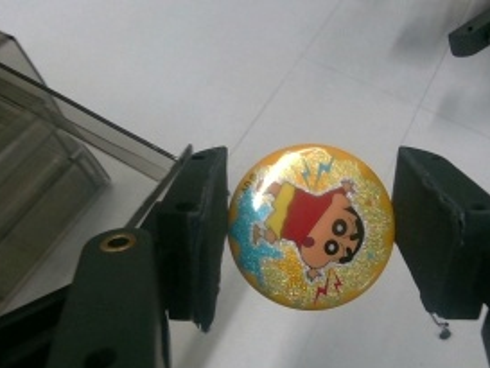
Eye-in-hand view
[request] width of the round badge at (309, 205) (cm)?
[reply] 4.1
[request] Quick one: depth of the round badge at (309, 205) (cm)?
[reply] 9.2
